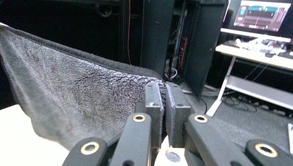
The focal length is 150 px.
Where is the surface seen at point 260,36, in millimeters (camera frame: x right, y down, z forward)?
(1201, -483, 1571)

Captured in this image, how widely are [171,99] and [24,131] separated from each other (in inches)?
21.07

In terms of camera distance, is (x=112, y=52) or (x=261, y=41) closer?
(x=112, y=52)

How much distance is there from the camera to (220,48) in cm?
157.6

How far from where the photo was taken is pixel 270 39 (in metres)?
1.537

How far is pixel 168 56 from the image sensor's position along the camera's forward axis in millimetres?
1740

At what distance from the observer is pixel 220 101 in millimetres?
1940

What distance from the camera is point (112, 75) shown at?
119 mm

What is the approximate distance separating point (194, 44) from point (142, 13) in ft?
2.504

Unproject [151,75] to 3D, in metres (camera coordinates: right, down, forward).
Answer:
(0.004, -0.005, 0.113)

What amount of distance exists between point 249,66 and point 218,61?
367 millimetres

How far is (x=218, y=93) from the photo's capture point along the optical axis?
209.4 centimetres

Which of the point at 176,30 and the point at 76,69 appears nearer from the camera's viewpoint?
the point at 76,69

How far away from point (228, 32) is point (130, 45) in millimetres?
1120

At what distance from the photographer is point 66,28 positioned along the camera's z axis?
36.06 inches

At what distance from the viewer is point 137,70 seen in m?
0.118

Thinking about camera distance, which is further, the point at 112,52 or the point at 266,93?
the point at 266,93
